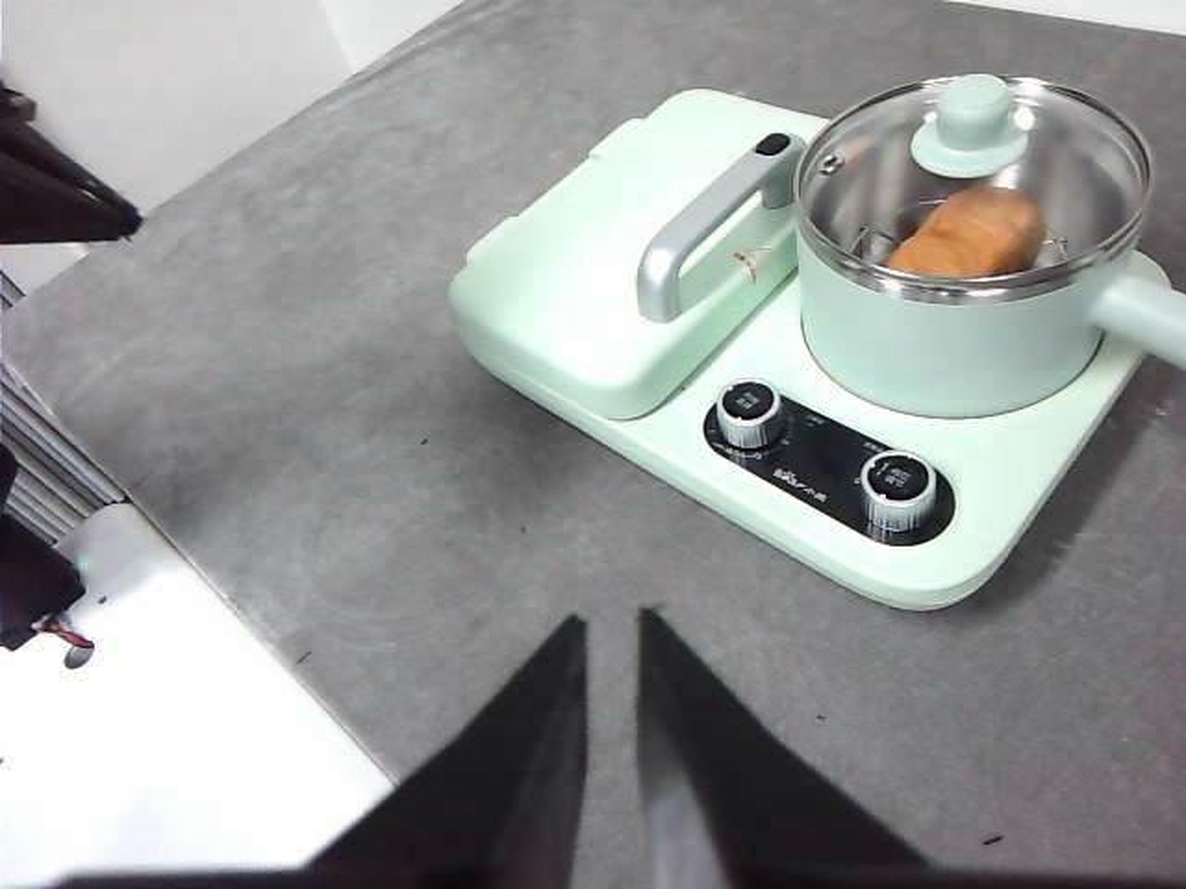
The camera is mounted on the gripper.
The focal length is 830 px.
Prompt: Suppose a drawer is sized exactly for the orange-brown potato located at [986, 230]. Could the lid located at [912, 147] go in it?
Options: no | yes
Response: no

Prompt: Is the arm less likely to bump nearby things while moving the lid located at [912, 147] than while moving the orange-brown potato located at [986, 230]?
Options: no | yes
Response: no

